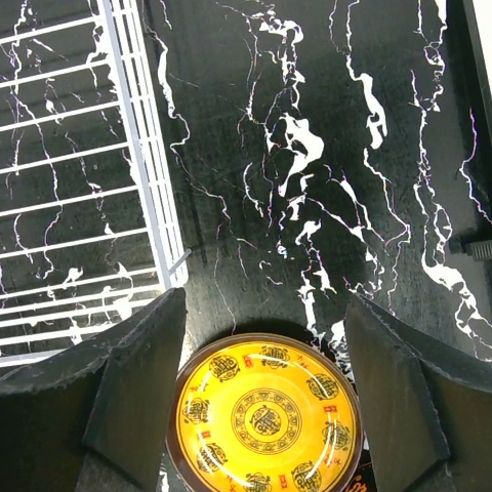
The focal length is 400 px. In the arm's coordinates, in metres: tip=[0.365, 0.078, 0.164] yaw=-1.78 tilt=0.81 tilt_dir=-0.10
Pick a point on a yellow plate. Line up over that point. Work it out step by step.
Yellow plate: at (265, 420)
Going straight down, the gripper lands at: (288, 263)
Offset right in the image ≈ -0.018 m
Offset up in the image ≈ -0.123 m
Image right, in the arm's axes = (cos(yaw), sin(yaw)) = (cos(-1.78), sin(-1.78)) = (-0.208, -0.978)
Image up, in the arm's axes = (-sin(yaw), cos(yaw)) = (0.978, -0.208)
Move = offset right * image right + offset up * image up = -0.018 * (-0.208, -0.978) + (-0.123) * (0.978, -0.208) = (-0.117, 0.043) m
Target = tip + move = (0.365, 0.078) + (-0.117, 0.043) = (0.248, 0.121) m
Length of the move = sqrt((-0.117)^2 + 0.043^2) = 0.125 m
Already lined up (within 0.02 m)? 0.125 >= 0.02, so no
